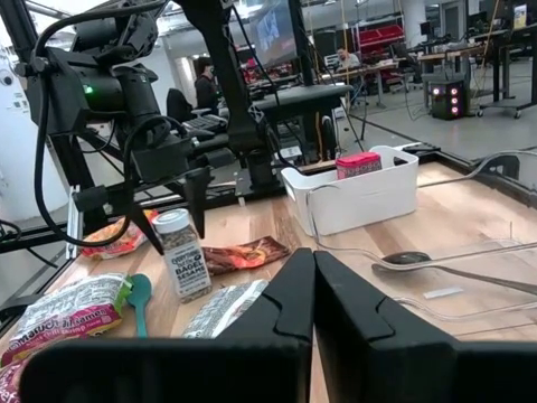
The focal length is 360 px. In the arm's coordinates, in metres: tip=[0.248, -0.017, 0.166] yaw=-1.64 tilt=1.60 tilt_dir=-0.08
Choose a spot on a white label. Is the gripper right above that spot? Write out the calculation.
White label: at (181, 260)
Where the gripper would land: below the image
Gap right in the image ≈ -0.151 m
Gap up in the image ≈ 0.285 m
Image right, in the arm's axes = (cos(yaw), sin(yaw)) = (cos(-1.64), sin(-1.64)) = (-0.069, -0.998)
Image up, in the arm's axes = (-sin(yaw), cos(yaw)) = (0.998, -0.069)
Move = gap right * image right + gap up * image up = -0.151 * (-0.069, -0.998) + 0.285 * (0.998, -0.069) = (0.295, 0.131) m
Goal = tip + move = (0.248, -0.017) + (0.295, 0.131) = (0.543, 0.114) m
Length of the move = sqrt(0.295^2 + 0.131^2) = 0.323 m
Lined up (within 0.02 m)? 0.323 >= 0.02, so no
